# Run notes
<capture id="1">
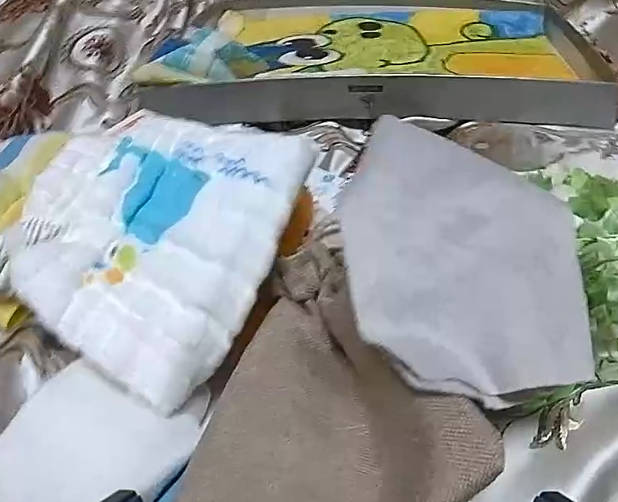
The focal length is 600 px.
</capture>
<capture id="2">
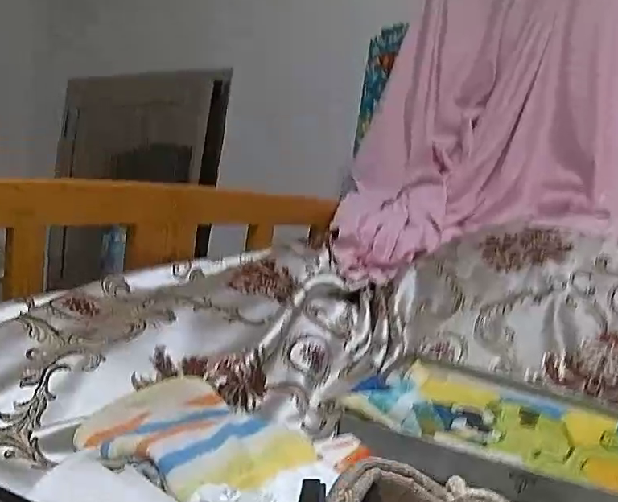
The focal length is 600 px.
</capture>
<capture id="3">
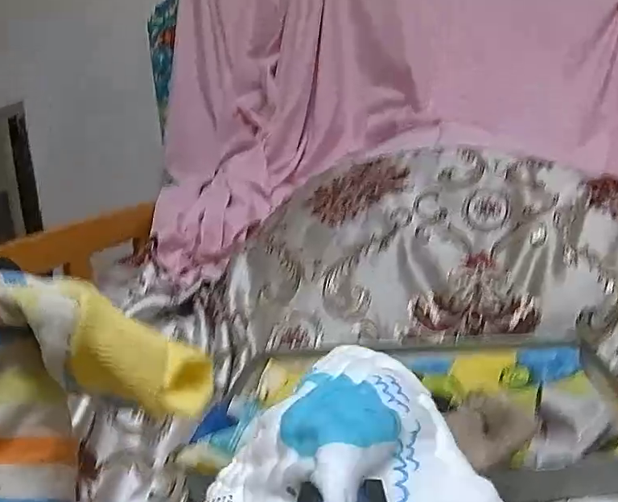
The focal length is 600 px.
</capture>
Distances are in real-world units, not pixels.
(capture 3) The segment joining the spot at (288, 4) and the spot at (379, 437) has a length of 122 centimetres.
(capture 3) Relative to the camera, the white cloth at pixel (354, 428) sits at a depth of 13 centimetres.
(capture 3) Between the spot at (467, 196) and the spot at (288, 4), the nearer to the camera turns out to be the spot at (467, 196).
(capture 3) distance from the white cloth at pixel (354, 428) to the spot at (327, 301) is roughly 56 centimetres
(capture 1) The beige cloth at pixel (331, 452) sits 18 centimetres from the camera.
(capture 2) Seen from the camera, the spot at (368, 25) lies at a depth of 155 centimetres.
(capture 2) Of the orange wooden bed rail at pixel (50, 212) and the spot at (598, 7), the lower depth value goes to the orange wooden bed rail at pixel (50, 212).
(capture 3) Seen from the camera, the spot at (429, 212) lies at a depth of 76 centimetres.
